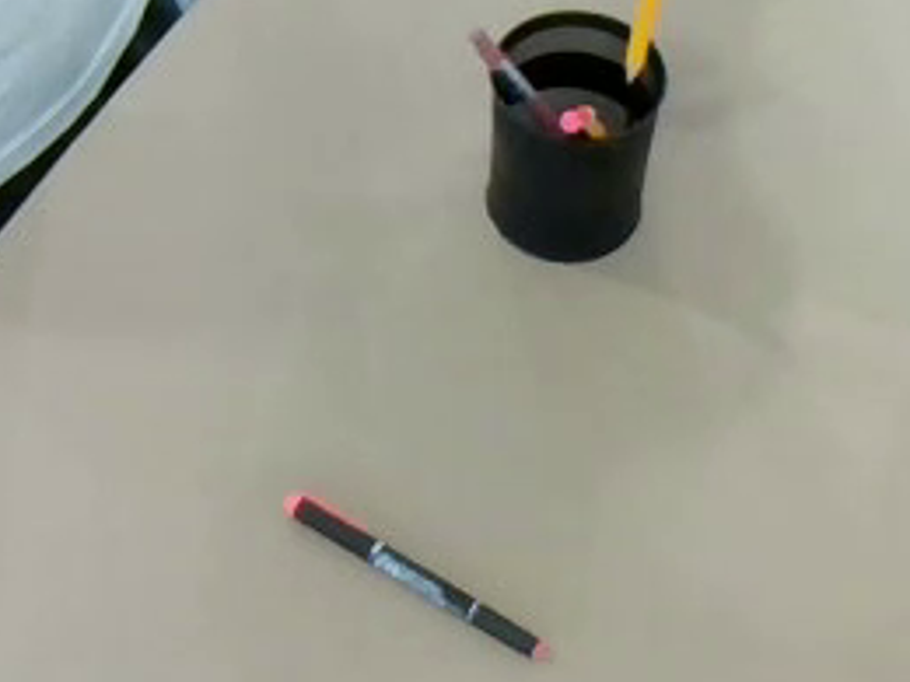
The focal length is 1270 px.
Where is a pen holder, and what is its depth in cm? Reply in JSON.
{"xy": [565, 194], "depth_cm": 59.7}
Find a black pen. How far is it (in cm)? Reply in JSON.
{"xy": [302, 508], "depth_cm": 58.5}
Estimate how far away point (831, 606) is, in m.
0.561
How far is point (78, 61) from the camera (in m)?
0.839
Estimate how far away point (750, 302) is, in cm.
63.0
